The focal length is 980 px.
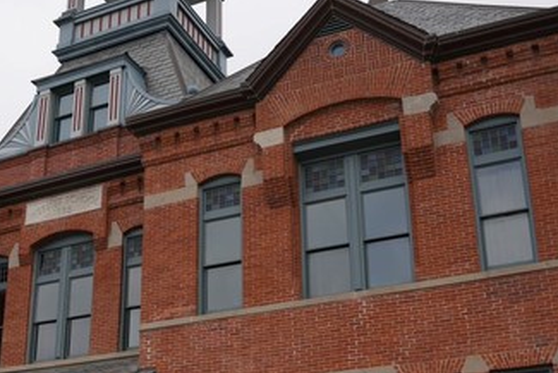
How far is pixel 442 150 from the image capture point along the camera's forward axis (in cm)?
1729

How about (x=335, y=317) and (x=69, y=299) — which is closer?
(x=335, y=317)

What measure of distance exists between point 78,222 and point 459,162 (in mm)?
8589

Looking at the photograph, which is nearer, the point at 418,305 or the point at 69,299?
the point at 418,305

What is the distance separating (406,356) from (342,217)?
2965 mm

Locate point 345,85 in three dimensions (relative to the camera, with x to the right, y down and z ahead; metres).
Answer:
(1.15, -1.78, 18.16)

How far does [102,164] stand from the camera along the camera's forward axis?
21310 millimetres

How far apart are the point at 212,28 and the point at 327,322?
15.6 metres

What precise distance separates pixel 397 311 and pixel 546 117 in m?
3.92

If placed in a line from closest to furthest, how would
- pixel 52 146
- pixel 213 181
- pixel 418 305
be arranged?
1. pixel 418 305
2. pixel 213 181
3. pixel 52 146

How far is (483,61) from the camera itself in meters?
17.5

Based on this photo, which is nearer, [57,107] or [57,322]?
[57,322]

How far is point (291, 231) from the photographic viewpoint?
58.2 ft

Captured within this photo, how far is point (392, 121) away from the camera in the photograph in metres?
17.7

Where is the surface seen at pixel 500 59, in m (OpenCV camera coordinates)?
(3.61, -2.07, 17.38)

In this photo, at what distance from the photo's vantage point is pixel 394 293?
16.5m

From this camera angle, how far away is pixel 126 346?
1975 cm

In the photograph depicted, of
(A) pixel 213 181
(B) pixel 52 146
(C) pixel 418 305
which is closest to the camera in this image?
(C) pixel 418 305

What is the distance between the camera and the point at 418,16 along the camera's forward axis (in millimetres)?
19476

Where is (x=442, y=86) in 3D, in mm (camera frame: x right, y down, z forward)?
(2734, -1670, 17691)

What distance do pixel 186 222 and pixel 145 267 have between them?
119 centimetres

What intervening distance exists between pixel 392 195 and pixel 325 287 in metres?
1.98

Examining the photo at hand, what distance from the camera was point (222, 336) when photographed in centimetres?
1738
